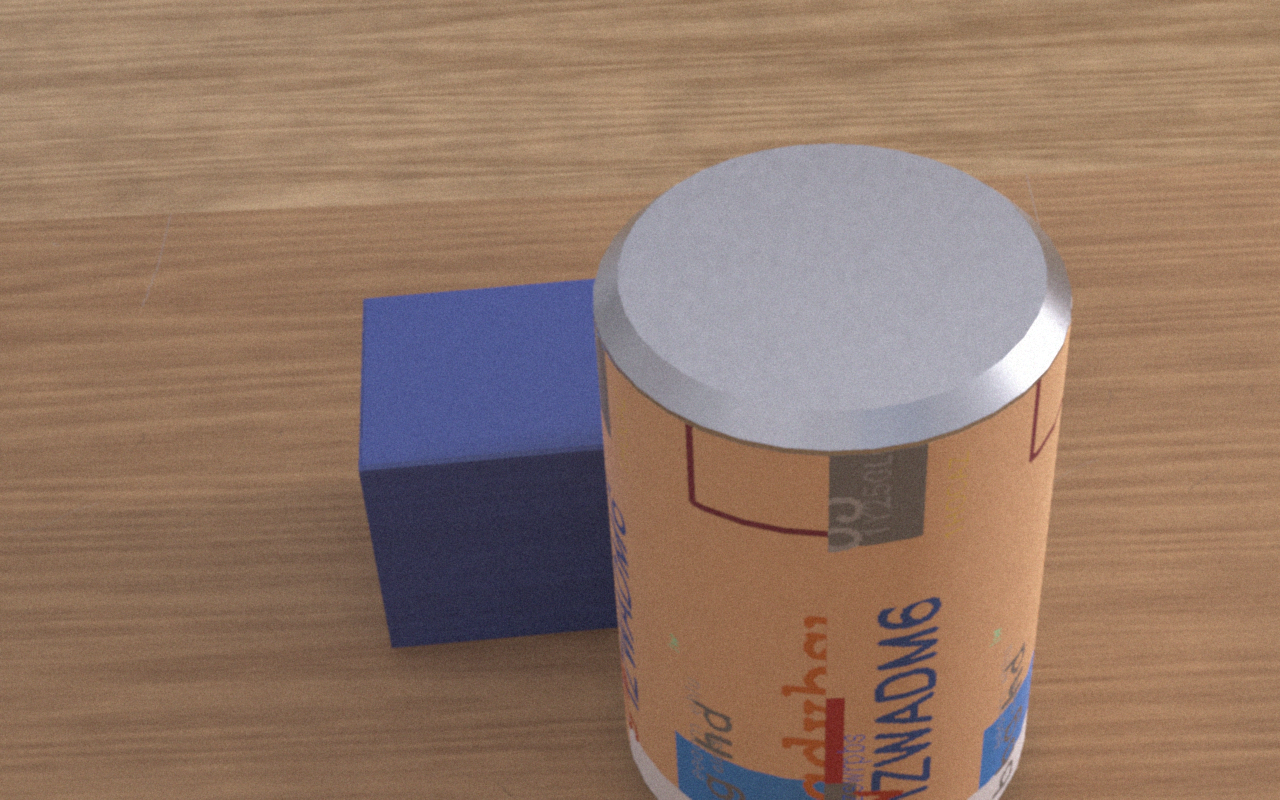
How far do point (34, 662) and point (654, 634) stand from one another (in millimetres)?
142

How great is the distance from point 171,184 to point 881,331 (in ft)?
4.81

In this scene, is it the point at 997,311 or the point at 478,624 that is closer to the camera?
the point at 997,311

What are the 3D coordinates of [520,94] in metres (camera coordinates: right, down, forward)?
(-0.100, -0.255, 1.788)

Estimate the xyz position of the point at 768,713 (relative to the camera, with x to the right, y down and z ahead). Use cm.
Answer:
(2.1, 5.1, 34.8)

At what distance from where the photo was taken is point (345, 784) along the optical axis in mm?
399

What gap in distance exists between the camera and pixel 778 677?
13.42 inches

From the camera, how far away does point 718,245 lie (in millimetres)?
336

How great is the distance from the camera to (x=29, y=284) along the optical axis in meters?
0.52

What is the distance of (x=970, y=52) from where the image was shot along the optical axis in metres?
1.80

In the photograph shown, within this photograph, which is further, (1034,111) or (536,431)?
(1034,111)

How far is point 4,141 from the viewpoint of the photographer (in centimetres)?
177.3

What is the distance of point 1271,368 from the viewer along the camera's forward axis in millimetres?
473

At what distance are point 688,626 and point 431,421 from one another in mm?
79

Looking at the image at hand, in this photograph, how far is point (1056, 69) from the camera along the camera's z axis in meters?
1.78

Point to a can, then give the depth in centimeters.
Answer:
[829, 475], 30.9 centimeters

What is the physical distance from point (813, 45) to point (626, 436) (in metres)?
1.53

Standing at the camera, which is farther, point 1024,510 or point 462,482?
point 462,482
